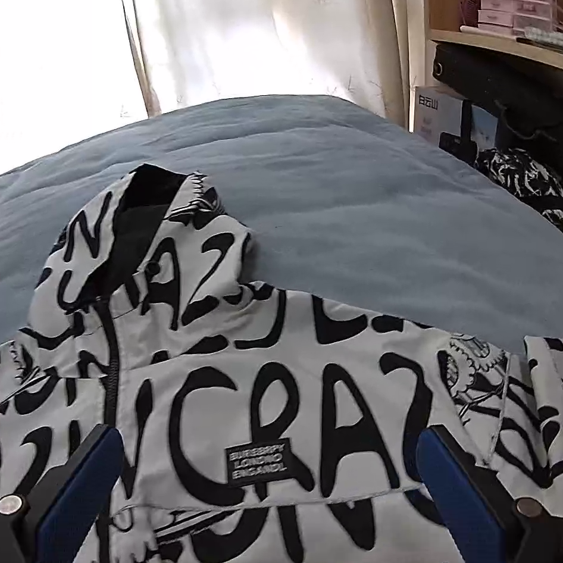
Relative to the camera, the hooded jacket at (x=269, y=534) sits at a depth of 19.2 cm.
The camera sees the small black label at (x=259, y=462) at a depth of 22.9 cm.
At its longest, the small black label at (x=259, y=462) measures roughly 4.2 cm.
